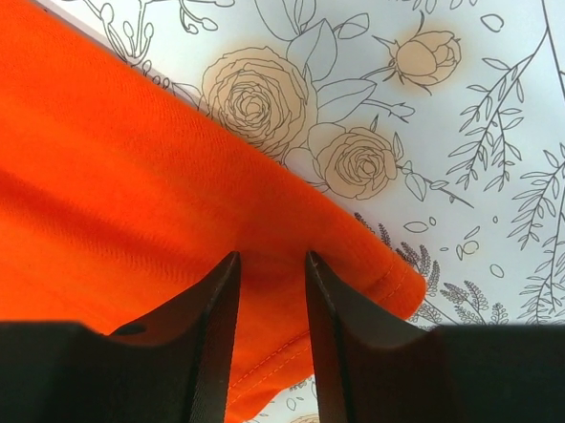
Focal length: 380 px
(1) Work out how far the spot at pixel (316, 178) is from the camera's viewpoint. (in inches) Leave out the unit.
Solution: 5.4
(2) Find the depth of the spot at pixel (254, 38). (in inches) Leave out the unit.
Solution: 4.6
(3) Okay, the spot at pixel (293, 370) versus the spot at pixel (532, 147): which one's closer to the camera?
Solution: spot at pixel (532, 147)
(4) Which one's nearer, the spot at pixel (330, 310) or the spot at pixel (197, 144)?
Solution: spot at pixel (330, 310)
